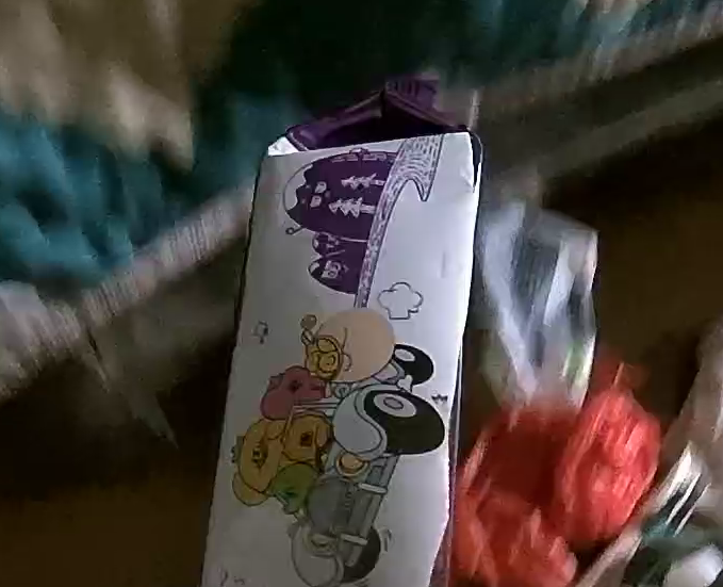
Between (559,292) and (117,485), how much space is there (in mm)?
249

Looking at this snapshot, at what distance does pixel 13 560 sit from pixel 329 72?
314 mm

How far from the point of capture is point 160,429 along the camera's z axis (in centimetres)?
40.1

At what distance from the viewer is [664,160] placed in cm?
47.4

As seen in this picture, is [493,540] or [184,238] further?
[493,540]

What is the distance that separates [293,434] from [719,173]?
17.27 inches

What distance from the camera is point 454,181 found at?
134 millimetres

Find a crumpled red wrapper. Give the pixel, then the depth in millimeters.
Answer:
(555, 484), 358 millimeters

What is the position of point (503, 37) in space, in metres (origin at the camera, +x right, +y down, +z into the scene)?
(0.041, -0.074, 0.219)

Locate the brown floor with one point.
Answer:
(693,249)

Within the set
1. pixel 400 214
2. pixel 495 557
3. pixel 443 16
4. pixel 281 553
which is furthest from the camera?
pixel 495 557

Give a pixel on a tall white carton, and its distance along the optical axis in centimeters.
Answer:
(352,462), 11.6 centimeters

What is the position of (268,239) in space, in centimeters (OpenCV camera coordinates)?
(-1.6, -0.9, 13.6)

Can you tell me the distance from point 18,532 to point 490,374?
258 mm

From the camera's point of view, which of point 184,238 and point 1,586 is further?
point 1,586

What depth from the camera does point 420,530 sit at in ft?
0.360

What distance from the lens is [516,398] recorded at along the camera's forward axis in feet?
1.197

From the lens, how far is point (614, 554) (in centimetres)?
35.6

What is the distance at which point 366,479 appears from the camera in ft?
0.375

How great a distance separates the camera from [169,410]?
409 mm
